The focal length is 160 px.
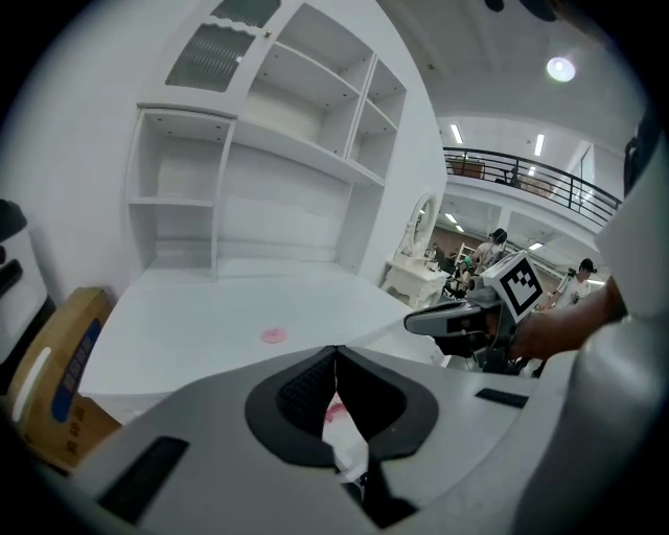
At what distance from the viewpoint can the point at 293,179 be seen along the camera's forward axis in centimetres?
69.6

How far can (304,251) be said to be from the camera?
2.914ft

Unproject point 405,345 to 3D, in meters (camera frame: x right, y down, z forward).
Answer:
(0.311, 0.328, 0.612)

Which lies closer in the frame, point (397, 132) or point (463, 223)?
point (397, 132)

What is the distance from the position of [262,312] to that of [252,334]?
85 millimetres

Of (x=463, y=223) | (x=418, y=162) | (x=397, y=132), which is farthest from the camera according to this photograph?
(x=463, y=223)

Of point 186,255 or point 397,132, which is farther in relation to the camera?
point 397,132

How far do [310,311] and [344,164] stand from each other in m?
0.582

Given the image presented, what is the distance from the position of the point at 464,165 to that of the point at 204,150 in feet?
16.529

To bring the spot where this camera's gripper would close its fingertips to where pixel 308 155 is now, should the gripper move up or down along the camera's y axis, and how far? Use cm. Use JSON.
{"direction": "up", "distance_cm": 51.5}

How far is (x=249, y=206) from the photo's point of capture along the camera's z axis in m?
0.635

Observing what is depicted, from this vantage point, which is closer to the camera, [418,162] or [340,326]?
[340,326]

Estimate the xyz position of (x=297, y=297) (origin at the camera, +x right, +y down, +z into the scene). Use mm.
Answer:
(-120, 94, 523)

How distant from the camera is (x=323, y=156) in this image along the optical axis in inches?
20.98

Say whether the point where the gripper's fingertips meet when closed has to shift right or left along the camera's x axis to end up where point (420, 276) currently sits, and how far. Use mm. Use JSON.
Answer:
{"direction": "right", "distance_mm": 777}

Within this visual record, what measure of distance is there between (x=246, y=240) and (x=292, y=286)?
0.342 metres

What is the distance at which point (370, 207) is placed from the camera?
2.686 ft

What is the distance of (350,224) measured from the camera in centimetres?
93.2

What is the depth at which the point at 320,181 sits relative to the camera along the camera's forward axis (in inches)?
30.66

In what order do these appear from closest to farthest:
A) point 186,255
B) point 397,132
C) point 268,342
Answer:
point 268,342 < point 186,255 < point 397,132

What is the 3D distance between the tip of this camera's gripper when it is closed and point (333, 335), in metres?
0.310

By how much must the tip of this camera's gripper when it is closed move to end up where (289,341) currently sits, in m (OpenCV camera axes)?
(-0.109, 0.111, 0.229)

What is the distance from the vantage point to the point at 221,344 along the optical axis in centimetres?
26.8

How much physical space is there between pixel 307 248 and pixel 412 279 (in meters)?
1.011

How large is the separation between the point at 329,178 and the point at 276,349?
2.766ft

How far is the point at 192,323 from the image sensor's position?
284 millimetres

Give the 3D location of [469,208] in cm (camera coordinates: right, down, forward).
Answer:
(390.4, -175.1, 352.2)
